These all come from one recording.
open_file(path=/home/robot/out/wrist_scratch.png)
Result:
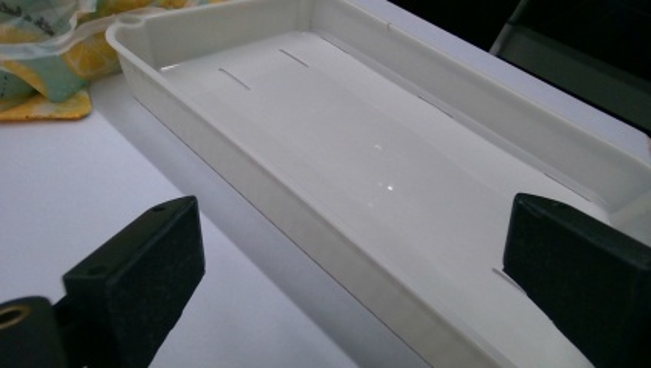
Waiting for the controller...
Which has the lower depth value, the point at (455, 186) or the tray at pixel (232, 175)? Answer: the tray at pixel (232, 175)
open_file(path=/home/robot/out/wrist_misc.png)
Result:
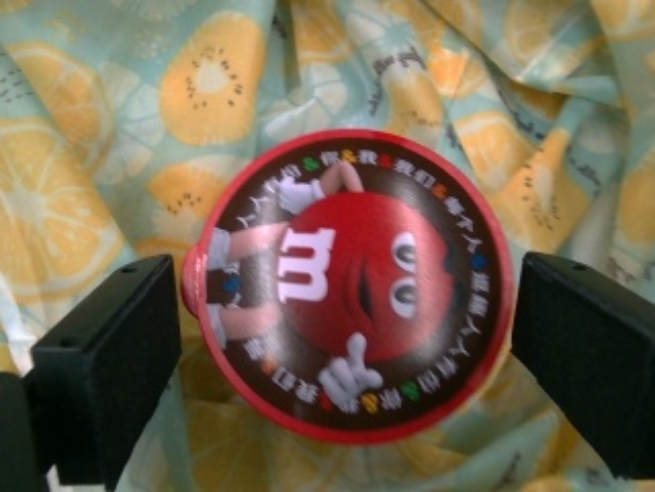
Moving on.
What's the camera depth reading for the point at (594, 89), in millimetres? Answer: 162 millimeters
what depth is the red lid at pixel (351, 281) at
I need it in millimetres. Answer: 86 millimeters
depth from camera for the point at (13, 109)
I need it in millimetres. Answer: 119 millimeters
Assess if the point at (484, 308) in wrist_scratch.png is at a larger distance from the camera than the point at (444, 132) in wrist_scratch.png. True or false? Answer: false
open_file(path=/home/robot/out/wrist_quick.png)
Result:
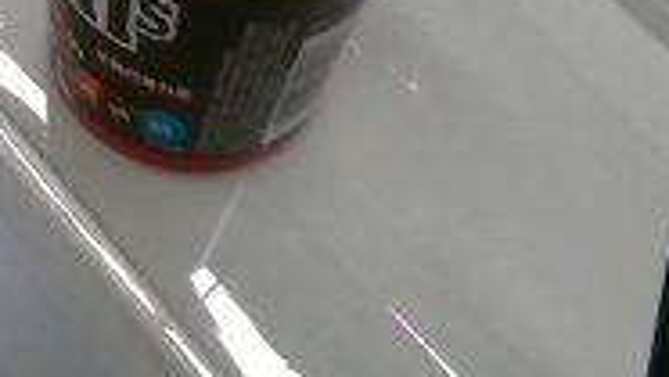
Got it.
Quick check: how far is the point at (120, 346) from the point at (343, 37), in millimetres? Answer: 74 millimeters
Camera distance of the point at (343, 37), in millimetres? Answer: 152 millimeters
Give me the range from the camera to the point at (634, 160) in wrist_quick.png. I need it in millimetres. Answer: 218 millimeters
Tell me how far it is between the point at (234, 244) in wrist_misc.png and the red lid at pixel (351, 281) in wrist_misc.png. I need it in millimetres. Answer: 24 millimeters
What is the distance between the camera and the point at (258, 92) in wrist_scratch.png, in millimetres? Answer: 245 millimeters
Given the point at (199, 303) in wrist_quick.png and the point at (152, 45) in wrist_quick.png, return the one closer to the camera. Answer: the point at (152, 45) in wrist_quick.png
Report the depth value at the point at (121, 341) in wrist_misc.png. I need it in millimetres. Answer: 68 millimeters
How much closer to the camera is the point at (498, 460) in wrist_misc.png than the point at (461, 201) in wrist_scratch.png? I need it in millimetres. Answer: 94 millimeters
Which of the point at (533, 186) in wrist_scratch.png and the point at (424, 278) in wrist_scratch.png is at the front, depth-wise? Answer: the point at (424, 278) in wrist_scratch.png
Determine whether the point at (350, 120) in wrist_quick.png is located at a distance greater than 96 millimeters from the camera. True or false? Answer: true
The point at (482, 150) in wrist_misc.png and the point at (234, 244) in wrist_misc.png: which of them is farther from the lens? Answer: the point at (482, 150) in wrist_misc.png
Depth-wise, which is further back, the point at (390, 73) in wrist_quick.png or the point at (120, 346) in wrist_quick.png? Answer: the point at (390, 73) in wrist_quick.png
